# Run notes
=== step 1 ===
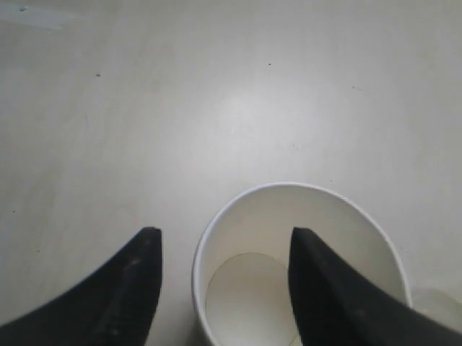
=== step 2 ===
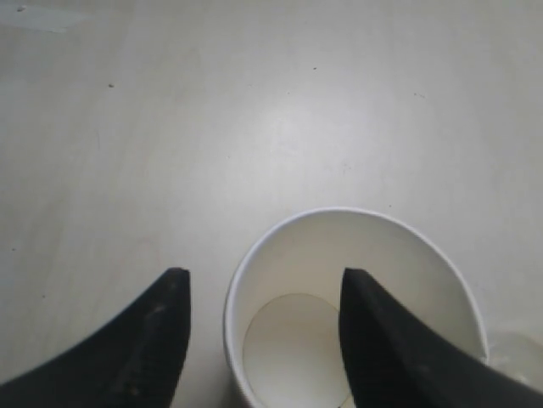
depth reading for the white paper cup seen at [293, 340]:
19.1 cm
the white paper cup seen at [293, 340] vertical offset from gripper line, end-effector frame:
6.1 cm down
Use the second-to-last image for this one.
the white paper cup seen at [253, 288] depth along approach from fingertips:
5.6 cm
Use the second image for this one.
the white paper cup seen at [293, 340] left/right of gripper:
right
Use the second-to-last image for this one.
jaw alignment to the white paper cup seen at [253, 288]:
1.4 cm right, then 6.3 cm down
